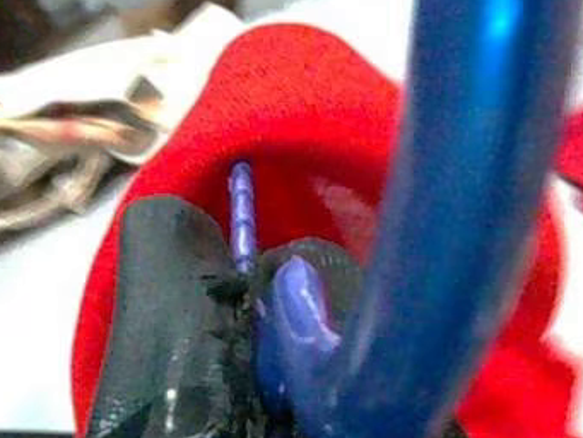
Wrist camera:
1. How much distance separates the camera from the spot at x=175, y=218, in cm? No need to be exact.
Roughly 9 centimeters from the viewpoint.
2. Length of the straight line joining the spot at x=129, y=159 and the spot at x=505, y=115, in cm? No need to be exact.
Roughly 54 centimeters.
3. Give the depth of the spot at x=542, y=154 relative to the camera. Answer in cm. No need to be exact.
Estimated at 5 centimeters.
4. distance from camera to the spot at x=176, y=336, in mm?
Looks like 64 millimeters.
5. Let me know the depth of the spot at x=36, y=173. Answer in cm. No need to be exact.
That's 55 centimeters.
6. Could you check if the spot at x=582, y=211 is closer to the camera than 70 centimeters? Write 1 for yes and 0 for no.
1
